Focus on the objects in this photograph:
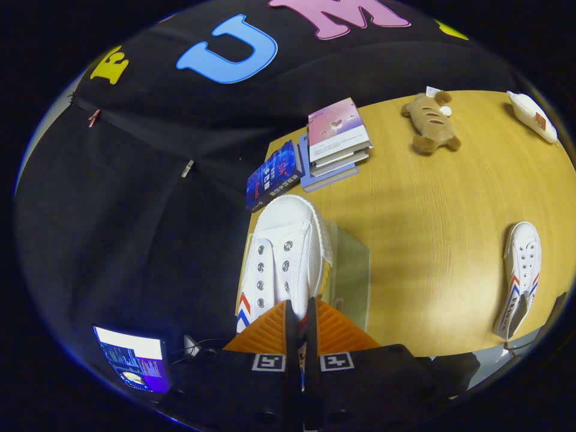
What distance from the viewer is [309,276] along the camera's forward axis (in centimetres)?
14.0

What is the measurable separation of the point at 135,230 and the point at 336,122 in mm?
996

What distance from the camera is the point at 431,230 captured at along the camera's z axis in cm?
32.1

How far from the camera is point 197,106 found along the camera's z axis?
0.719m

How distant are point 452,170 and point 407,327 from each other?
402 mm

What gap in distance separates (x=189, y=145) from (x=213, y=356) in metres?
1.154

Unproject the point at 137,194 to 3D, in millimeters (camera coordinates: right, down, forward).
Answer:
(-776, -133, 786)

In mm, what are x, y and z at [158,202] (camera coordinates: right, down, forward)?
(-674, -86, 860)

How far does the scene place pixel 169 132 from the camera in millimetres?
843

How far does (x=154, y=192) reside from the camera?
2.805ft

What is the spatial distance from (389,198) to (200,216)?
0.928 metres

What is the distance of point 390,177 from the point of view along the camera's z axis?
16.97 inches

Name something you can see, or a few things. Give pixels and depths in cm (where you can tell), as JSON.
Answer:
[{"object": "table", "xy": [429, 240], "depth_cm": 31.6}, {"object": "held shoe", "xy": [285, 251]}, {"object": "storage box", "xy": [348, 273], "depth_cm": 29.2}]

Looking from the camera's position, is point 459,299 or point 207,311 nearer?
point 459,299

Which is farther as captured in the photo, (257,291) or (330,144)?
(330,144)

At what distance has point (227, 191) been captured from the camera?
114.9 cm

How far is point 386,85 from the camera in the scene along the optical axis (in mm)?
500

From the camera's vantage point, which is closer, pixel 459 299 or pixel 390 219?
pixel 459 299
